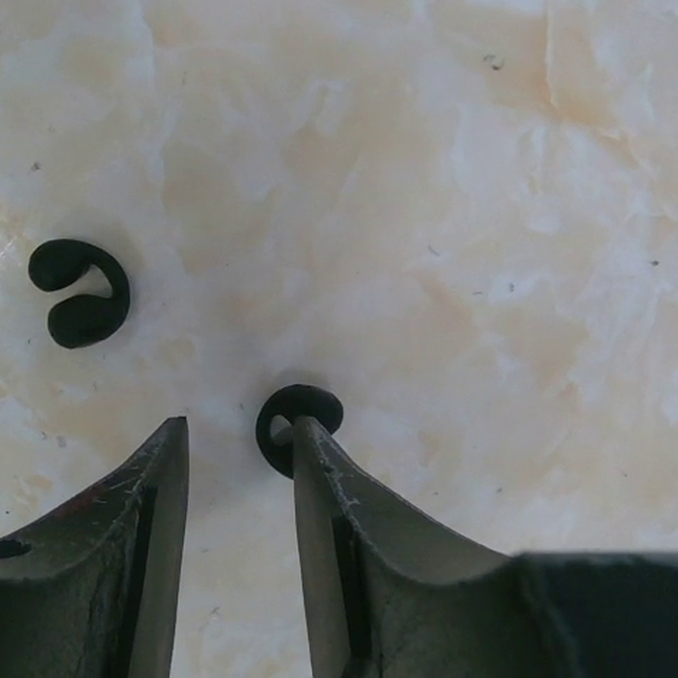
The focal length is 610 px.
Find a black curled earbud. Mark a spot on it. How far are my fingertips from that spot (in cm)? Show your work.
Where the fingertips would meet: at (241, 427), depth ≈ 14.9 cm
Black curled earbud: at (88, 317), depth ≈ 15.0 cm
Ahead = object depth - fingertip depth = 15.0 - 14.9 = 0.1 cm
Right of the fingertips ≈ -3.7 cm
Down from the fingertips ≈ -2.7 cm
Total distance = √(ahead² + right² + down²) = √(0.1² + (-3.7)² + (-2.7)²) = 4.6 cm
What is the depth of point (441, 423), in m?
0.190
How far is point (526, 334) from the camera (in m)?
0.192
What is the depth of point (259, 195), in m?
0.164
